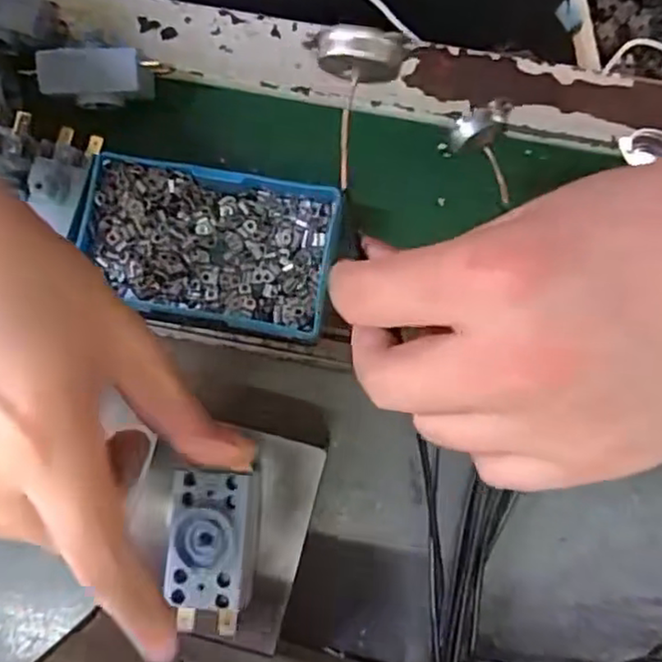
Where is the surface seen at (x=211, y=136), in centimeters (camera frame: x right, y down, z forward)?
(-5.9, -9.6, 32.3)

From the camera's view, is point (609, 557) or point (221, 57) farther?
point (221, 57)

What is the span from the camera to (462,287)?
16.0 cm

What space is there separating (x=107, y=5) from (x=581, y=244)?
28.4cm

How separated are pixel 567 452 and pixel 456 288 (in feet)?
0.171

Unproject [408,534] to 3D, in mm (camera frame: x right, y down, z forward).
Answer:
(33, 86, 276)

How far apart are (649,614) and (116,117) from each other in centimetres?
32.5

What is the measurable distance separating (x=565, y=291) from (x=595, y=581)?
0.176 meters

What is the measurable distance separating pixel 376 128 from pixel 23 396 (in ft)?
0.711

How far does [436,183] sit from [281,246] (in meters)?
0.081

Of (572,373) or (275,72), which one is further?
(275,72)

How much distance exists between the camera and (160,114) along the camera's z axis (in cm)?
32.1

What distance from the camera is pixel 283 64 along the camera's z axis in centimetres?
32.4

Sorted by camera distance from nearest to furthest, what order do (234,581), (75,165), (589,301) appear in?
(589,301), (234,581), (75,165)

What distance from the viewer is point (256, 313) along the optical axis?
0.305 metres

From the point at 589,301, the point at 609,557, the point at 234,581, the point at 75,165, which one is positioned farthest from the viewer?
the point at 75,165

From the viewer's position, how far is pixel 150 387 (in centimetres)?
21.3

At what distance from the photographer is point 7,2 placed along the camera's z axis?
0.300m

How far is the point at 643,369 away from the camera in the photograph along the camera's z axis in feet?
0.500

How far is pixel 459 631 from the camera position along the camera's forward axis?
261 millimetres

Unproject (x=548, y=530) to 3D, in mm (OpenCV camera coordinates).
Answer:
(90, 83, 274)

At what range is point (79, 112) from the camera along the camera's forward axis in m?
0.315

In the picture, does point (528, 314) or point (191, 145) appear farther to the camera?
point (191, 145)
